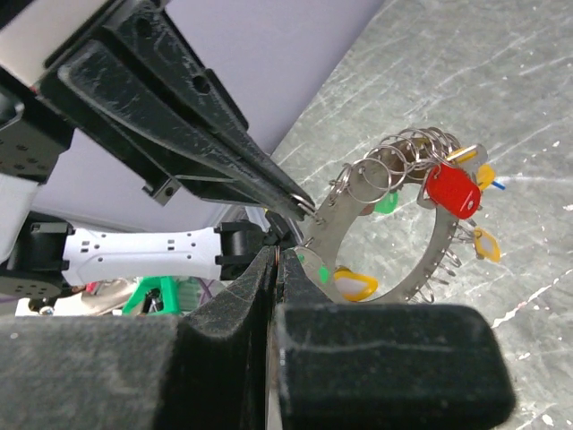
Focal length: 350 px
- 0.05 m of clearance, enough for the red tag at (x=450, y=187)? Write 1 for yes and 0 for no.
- 1
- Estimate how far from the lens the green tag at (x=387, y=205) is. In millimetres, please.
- Looks like 196 mm.
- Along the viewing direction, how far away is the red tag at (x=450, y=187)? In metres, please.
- Looks like 0.191 m.
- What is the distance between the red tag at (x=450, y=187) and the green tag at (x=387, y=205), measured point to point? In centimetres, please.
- About 3.5 cm apart.
